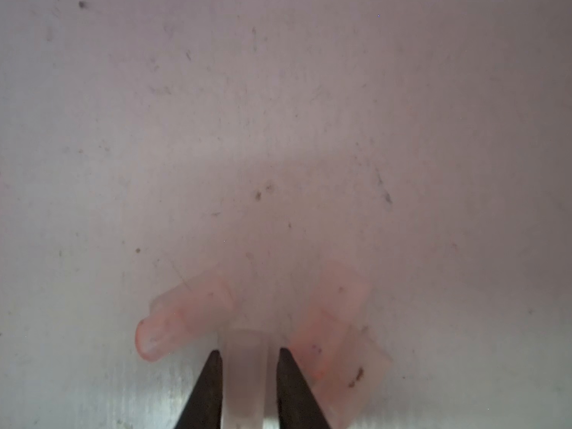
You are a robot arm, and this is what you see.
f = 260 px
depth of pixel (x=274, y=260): 10.1 centimeters
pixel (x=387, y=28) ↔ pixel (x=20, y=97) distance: 15.2 centimeters
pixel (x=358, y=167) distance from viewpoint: 10.5 centimeters
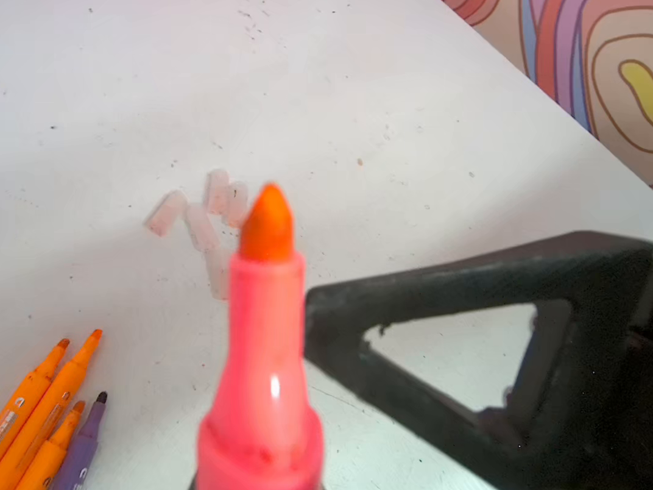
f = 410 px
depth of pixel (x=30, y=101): 32.1 centimeters
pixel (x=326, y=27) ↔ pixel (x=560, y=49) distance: 32.9 centimeters
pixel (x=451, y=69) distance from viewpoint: 55.0 centimeters
